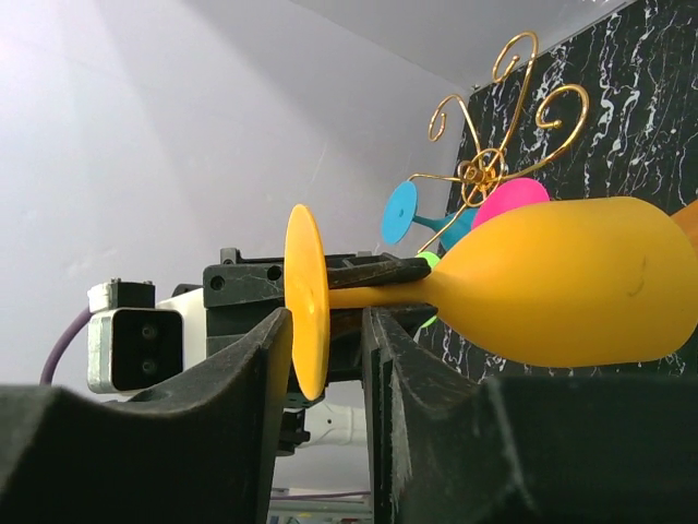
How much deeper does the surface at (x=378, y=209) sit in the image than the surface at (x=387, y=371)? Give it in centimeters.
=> around 90.5cm
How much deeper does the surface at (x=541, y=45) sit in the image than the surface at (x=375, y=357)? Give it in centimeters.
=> around 75.4cm
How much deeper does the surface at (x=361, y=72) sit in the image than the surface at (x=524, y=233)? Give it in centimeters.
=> around 79.3cm
